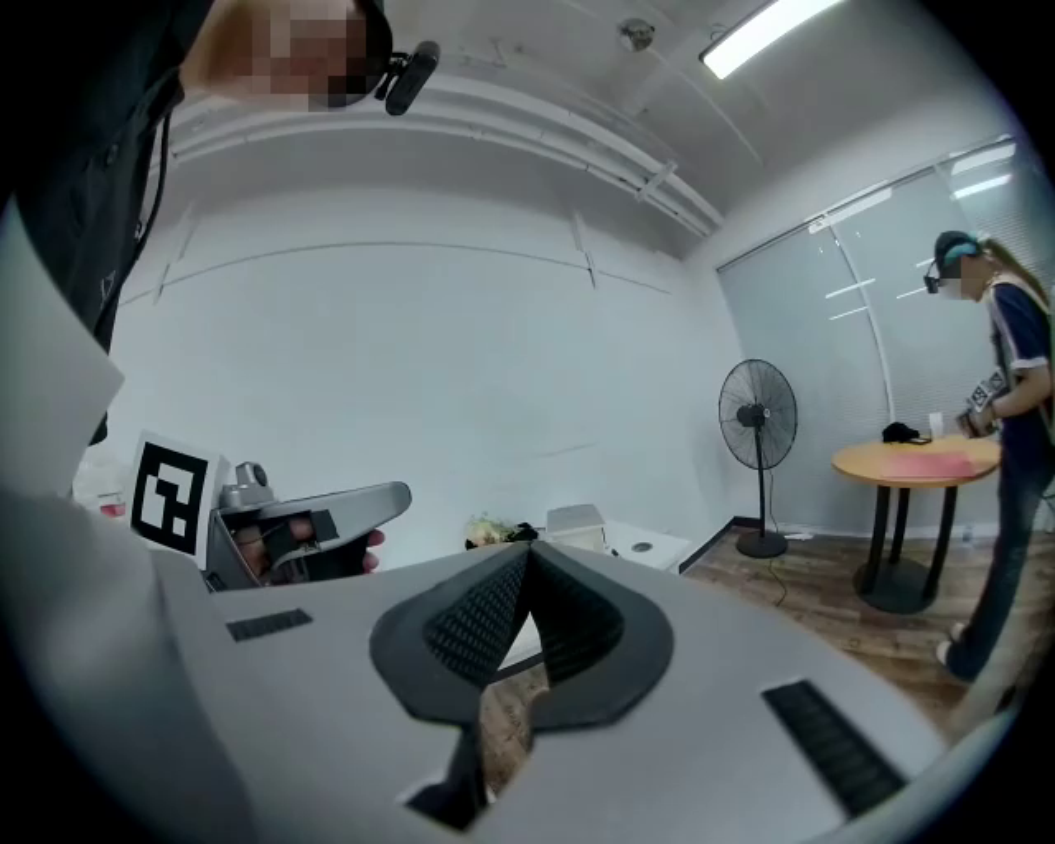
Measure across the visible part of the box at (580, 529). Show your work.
Real size ≈ 19.6 cm
Opposite edges: (546, 529), (604, 529)
Size in pixels = 604 - 546 = 58 px
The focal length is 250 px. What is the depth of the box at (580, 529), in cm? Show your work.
Distance from the camera = focal length × real size / size in pixels = 250 × 19.6 / 58 = 84.5 cm
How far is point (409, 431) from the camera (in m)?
0.920
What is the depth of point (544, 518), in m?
1.105
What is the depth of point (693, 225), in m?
1.627
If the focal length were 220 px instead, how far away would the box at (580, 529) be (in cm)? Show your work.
Distance from the camera = focal length × real size / size in pixels = 220 × 19.6 / 58 = 74.3 cm
